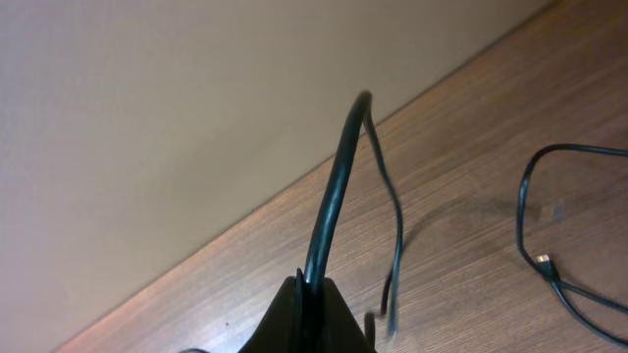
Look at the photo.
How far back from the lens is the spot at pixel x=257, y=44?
About 0.348 m
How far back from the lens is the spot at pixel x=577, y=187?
About 0.360 m
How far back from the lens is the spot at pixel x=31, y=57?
About 0.279 m
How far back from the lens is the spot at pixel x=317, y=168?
About 0.550 m
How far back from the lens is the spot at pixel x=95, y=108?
About 0.336 m
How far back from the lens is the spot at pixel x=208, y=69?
About 0.348 m
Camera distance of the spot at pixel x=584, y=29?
About 0.418 m
